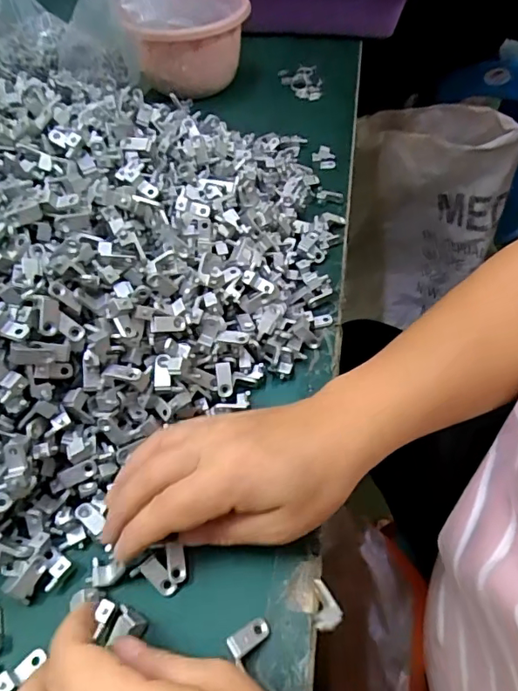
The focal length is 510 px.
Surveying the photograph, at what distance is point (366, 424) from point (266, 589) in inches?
4.13

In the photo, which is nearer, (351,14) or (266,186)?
(266,186)

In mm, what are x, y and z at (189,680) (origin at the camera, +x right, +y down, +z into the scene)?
(-27, 131, 206)

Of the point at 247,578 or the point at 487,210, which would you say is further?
the point at 487,210

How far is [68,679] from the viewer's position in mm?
199

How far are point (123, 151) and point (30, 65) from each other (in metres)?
0.346

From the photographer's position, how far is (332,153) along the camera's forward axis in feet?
1.650

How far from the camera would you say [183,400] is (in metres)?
0.324

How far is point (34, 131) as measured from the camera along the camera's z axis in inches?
13.79

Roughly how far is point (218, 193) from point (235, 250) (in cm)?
5.2

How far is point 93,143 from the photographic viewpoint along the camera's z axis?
0.352 metres

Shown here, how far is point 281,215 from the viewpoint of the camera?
0.431 meters

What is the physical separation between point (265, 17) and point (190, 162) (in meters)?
0.373

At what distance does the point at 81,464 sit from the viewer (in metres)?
0.306

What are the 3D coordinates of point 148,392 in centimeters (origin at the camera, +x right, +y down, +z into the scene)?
(-6.9, 2.9, 32.5)

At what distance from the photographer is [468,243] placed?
0.995 meters

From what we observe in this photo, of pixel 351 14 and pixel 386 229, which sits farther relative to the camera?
pixel 386 229

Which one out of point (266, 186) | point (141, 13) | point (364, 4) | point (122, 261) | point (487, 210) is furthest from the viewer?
point (487, 210)

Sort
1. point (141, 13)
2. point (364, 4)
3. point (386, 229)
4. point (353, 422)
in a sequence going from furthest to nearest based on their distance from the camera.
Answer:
point (386, 229) → point (364, 4) → point (141, 13) → point (353, 422)

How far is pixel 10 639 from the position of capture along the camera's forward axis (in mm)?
276

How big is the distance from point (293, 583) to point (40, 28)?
67.3cm

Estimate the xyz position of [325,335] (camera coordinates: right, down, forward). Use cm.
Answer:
(5.0, -0.8, 38.1)

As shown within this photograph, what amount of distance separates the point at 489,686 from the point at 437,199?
88.7 centimetres
